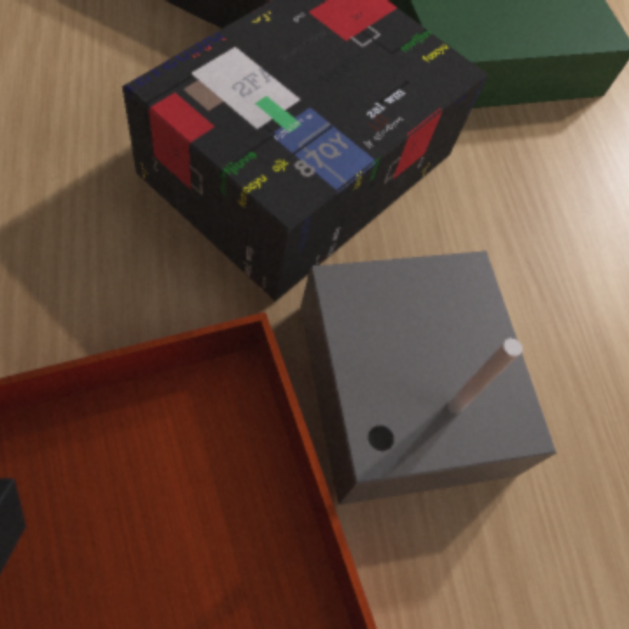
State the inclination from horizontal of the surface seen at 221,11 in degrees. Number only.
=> 90
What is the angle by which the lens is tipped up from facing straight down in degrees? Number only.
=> 28
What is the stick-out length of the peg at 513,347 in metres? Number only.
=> 0.041
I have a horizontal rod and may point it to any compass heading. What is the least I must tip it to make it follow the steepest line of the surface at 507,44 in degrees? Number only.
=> 0
